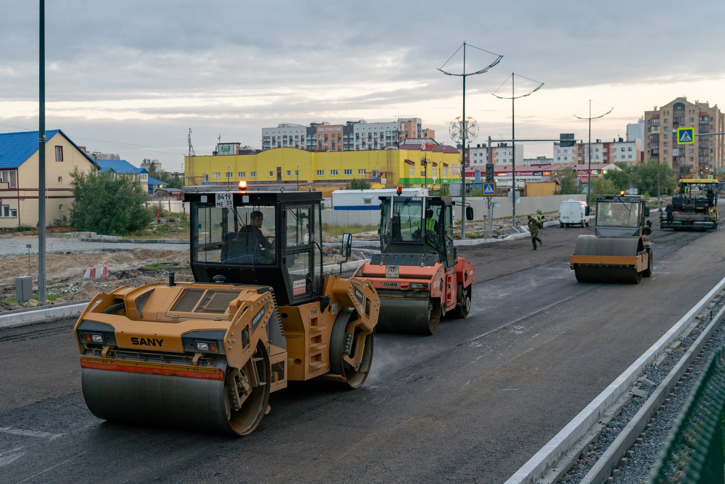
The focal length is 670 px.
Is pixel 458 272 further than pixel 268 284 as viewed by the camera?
Yes

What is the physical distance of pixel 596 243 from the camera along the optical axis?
18.9 metres

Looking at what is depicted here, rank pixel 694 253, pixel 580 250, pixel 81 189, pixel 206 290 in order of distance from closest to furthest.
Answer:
pixel 206 290 < pixel 580 250 < pixel 694 253 < pixel 81 189

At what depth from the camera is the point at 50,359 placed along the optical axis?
33.6 feet

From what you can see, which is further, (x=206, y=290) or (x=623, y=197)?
(x=623, y=197)

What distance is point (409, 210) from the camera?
13406 mm

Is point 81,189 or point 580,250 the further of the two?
point 81,189

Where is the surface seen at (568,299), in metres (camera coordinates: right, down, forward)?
(5.00, 1.40, 16.25)

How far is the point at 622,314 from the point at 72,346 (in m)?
10.8

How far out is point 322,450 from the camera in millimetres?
6430

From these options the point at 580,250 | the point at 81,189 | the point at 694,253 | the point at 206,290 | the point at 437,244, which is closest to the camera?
the point at 206,290

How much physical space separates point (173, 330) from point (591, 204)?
68111 mm

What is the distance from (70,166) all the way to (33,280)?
3359 cm

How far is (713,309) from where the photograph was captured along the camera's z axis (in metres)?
14.1

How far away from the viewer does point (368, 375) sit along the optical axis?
30.9 ft

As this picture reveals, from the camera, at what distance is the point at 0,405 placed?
309 inches

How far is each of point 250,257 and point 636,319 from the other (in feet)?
30.8

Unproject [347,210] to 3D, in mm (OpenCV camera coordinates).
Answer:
(-1164, -2445, 51625)

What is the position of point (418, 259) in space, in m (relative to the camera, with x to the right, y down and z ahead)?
(1.08, 0.33, 12.90)

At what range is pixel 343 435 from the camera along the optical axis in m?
6.86

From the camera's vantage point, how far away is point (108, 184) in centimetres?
4500

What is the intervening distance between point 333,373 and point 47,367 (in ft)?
14.9

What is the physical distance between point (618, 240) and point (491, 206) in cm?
2157
